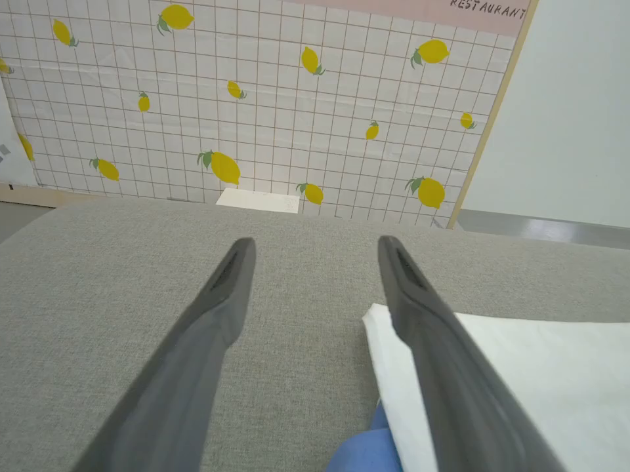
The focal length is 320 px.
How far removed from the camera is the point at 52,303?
253 mm

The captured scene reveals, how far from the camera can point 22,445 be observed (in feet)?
0.544

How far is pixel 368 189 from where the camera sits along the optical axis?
3.088 ft

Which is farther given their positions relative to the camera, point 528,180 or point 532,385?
point 528,180

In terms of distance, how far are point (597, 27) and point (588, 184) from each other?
1.665 ft

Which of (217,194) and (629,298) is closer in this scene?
(629,298)

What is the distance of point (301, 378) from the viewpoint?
22.3cm

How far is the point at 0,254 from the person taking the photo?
0.305 meters

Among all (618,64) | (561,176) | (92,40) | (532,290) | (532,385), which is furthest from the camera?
(561,176)

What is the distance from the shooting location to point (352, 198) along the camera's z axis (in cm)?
95.9

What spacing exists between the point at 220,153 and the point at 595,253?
32.48 inches

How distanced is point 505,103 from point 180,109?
94.5cm

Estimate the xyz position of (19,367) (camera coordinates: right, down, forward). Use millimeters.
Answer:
(-198, 89, 203)

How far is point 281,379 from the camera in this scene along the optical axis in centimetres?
22.0

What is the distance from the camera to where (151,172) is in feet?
3.025

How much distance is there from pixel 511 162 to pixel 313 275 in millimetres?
1042

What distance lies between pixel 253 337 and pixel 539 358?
225 millimetres

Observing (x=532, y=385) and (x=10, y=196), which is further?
(x=10, y=196)

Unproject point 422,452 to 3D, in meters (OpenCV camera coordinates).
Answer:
(0.059, 0.119, 0.178)

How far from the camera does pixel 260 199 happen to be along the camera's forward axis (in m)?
0.912

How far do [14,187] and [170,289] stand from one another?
3.560 feet

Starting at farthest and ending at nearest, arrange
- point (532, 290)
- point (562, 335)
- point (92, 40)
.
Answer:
point (92, 40), point (532, 290), point (562, 335)

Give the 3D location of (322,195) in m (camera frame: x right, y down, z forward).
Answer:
(0.021, -0.123, 0.953)
